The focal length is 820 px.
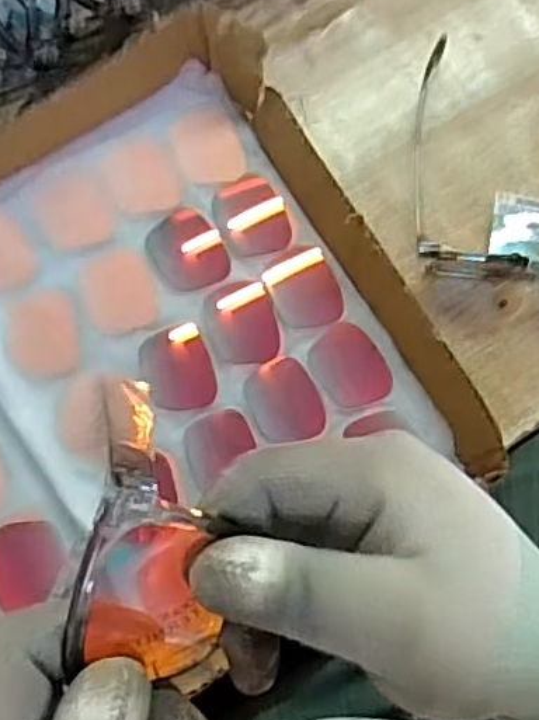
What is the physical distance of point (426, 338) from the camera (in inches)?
17.52

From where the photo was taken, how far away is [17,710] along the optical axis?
0.220 meters

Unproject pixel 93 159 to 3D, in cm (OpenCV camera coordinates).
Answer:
(-10.1, -11.6, 49.5)

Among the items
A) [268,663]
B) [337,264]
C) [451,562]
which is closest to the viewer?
[451,562]

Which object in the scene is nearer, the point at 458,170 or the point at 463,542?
the point at 463,542

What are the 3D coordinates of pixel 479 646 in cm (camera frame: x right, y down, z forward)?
(5.7, 7.8, 21.6)

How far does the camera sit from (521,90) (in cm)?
52.3

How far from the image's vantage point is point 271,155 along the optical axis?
1.644 feet

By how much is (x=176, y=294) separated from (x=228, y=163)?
0.087m

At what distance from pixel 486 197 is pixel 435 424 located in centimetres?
15.3

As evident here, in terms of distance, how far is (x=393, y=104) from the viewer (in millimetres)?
521

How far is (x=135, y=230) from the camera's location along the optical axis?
0.495 metres

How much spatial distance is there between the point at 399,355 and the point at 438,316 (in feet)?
0.153

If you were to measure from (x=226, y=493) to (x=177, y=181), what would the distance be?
0.985 ft

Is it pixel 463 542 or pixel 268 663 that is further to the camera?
pixel 268 663

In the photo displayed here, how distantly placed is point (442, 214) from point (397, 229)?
31 mm

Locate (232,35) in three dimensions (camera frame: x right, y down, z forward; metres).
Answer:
(-0.019, -0.178, 0.463)

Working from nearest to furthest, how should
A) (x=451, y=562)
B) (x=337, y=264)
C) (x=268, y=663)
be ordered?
1. (x=451, y=562)
2. (x=268, y=663)
3. (x=337, y=264)

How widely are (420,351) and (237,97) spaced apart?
18.9 centimetres

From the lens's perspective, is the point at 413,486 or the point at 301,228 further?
the point at 301,228

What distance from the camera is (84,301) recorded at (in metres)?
0.486

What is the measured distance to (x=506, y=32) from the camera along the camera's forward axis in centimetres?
52.8

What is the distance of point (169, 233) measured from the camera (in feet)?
1.991
